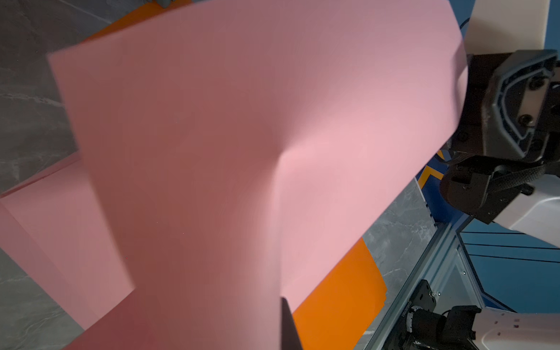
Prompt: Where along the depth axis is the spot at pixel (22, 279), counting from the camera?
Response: 23.5 centimeters

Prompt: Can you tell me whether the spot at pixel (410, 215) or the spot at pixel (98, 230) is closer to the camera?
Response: the spot at pixel (98, 230)

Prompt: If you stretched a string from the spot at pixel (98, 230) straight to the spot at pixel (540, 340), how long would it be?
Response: 60.7 centimeters

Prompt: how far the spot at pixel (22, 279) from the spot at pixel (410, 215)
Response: 70.0 centimeters

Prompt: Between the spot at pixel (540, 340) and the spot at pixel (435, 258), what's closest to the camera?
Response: the spot at pixel (540, 340)

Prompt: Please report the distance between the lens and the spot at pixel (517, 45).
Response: 17.1 centimeters

